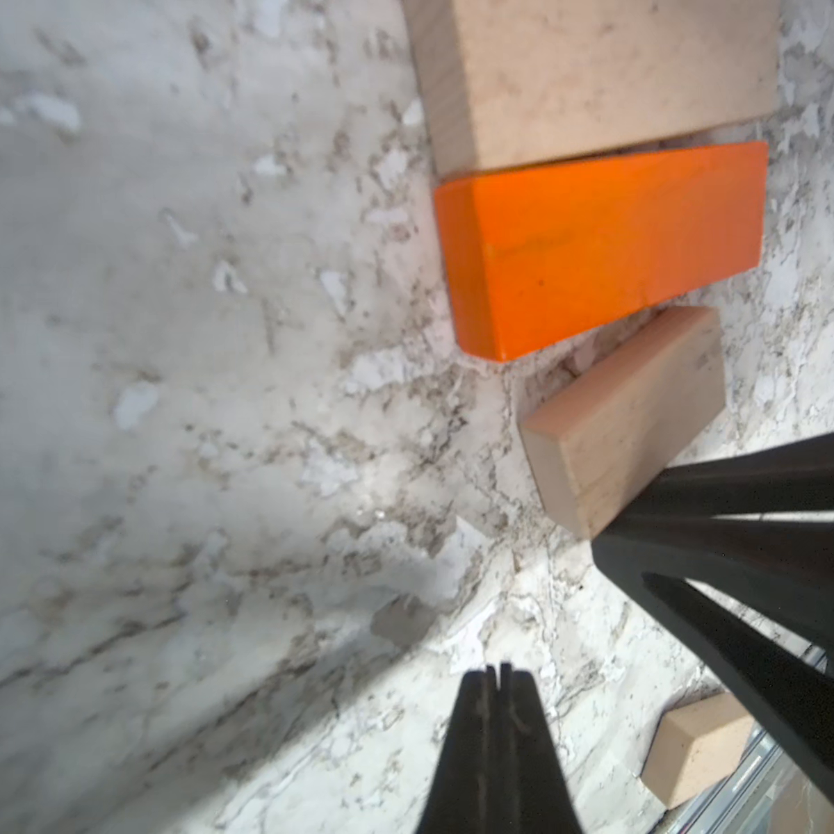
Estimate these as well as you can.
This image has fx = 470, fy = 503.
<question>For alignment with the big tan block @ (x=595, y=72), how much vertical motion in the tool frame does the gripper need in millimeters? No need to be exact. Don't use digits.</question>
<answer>Up: one hundred two millimetres</answer>
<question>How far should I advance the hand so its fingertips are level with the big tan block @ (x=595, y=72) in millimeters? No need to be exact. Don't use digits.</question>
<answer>Thirty-five millimetres</answer>
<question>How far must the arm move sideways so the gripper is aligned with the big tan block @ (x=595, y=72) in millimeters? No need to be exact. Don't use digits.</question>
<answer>Right: nineteen millimetres</answer>
